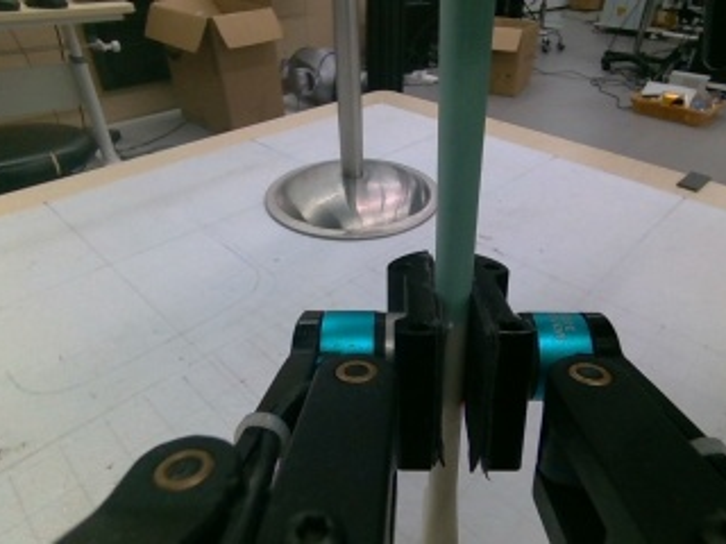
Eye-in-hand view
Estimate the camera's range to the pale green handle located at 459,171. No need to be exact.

8 cm

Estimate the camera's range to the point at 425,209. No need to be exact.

39 cm

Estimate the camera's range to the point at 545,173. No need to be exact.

45 cm

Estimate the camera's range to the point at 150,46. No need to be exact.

232 cm

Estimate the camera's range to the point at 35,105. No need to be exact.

174 cm

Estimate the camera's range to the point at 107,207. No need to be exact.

41 cm

